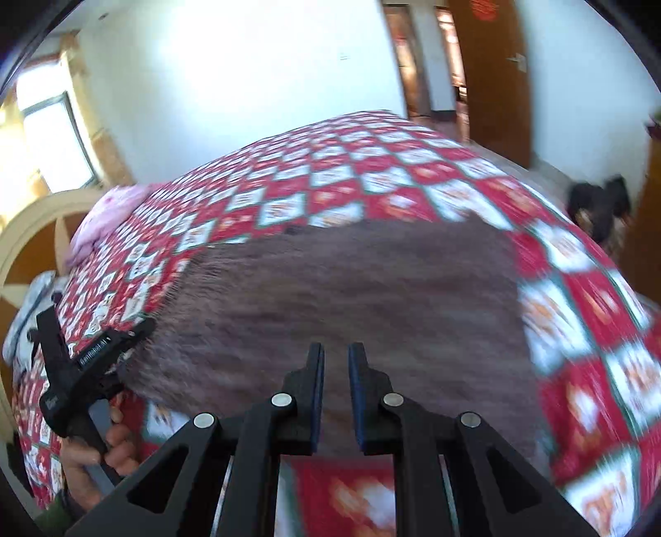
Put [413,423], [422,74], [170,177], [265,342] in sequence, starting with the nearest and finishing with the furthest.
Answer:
1. [413,423]
2. [265,342]
3. [170,177]
4. [422,74]

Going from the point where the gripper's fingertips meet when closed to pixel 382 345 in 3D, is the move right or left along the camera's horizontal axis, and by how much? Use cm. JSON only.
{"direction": "right", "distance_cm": 3.5}

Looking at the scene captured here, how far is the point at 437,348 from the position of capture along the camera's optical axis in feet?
0.55

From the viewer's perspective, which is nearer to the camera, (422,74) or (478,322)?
(478,322)

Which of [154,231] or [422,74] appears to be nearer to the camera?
[154,231]

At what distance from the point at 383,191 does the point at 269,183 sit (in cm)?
30.1

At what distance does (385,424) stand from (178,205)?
927 millimetres

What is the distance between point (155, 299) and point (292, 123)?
2110mm

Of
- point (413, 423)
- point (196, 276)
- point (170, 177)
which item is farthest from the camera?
point (170, 177)

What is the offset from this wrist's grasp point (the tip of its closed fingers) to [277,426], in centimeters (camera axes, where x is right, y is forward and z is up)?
(-1.9, -5.9, -0.9)

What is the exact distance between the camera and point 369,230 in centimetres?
29.9

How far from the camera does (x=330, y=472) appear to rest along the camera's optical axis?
138 mm

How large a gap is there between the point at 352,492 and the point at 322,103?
2.41 metres

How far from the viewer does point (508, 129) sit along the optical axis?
1552 millimetres

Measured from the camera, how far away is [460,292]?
199 mm

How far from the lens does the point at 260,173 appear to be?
0.67 meters

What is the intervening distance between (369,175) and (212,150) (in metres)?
2.07

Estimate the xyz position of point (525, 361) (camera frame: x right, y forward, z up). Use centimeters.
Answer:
(14.1, 14.1, -5.7)

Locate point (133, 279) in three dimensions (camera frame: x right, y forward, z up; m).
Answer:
(-0.464, 0.457, 0.013)

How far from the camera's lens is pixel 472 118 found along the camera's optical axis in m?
2.02

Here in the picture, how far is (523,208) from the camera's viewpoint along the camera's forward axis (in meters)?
0.27

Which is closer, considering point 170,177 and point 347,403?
point 347,403

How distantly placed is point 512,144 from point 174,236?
2537 mm

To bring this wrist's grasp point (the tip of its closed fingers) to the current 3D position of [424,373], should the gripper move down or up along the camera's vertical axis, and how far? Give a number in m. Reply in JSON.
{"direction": "down", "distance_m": 0.024}

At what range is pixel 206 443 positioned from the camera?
2.20 inches

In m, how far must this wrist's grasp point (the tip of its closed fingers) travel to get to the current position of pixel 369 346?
0.06

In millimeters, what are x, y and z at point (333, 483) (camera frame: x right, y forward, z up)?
(0, 133, -134)
